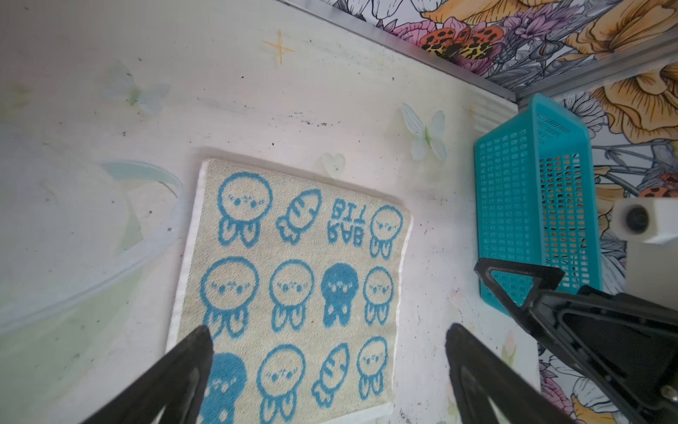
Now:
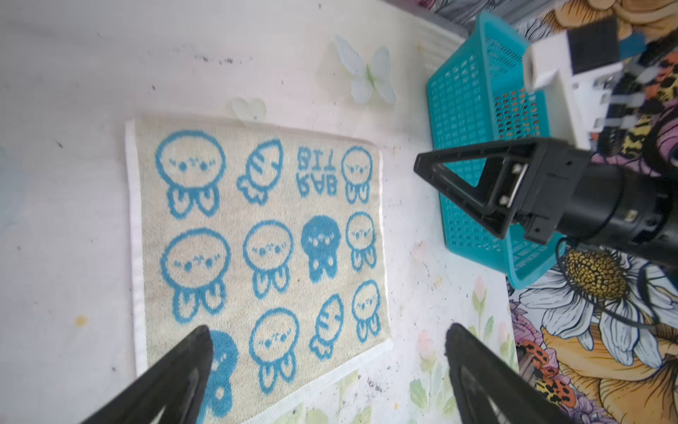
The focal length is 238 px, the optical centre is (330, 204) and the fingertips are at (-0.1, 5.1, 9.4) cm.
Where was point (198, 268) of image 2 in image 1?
[230, 292]
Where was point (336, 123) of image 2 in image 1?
[396, 176]
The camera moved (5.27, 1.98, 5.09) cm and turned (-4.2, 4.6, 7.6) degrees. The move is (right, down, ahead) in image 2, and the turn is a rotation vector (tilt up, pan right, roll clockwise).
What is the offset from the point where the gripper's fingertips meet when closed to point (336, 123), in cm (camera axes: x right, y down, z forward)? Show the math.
Match in image 1: (396, 176)
Lens distortion: small
With the camera's turn undone = (396, 176) rotated by (4.2, -4.6, -7.6) degrees = (371, 152)
Disparity in x = 371 - 336 = 35 px
Pixels from centre = 371 - 330 = 41 px
Depth = (focal length * move right - pixels from centre * move ahead) / disparity = (238 * 5.27 - 41 * 5.09) / 35 = (1254.26 - 208.69) / 35 = 1045.57 / 35 = 29.9 cm
Right of the camera ≈ 0.7 cm
Down from the camera ≈ -9.5 cm
Offset = (right, down, depth) - fingertips = (0.7, -9.5, 29.9) - (-0.1, 5.1, 9.4) = (0.8, -14.6, 20.5) cm
Between the fingers? no
